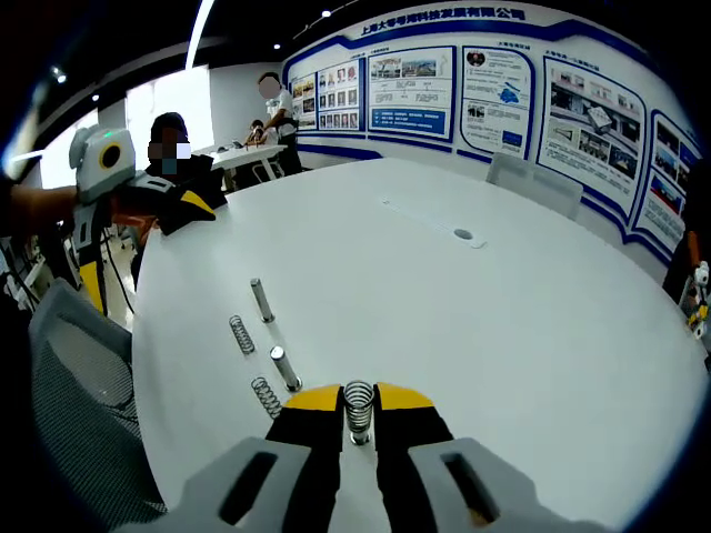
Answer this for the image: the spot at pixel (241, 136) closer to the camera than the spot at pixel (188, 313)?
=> No
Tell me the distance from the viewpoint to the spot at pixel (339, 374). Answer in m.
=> About 0.210 m
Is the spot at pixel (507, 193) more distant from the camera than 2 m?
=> No
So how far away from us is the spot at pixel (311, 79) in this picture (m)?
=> About 2.846 m
